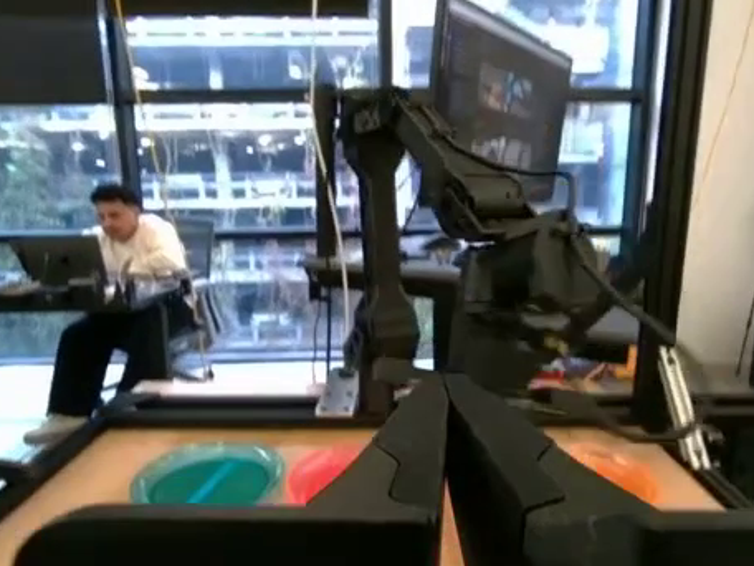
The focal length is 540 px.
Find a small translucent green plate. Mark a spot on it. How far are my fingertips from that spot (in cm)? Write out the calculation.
Where the fingertips would meet: at (439, 396), depth: about 11.0 cm
Small translucent green plate: at (222, 474), depth: about 60.2 cm
Ahead = object depth - fingertip depth = 60.2 - 11.0 = 49.2 cm
Right of the fingertips: about -20.0 cm
Down from the fingertips: about 17.4 cm
Total distance = sqrt(ahead^2 + right^2 + down^2) = sqrt(49.2^2 + (-20.0)^2 + 17.4^2) = 55.9 cm
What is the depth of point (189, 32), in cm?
296.0
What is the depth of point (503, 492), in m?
0.066
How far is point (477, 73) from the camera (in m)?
1.058
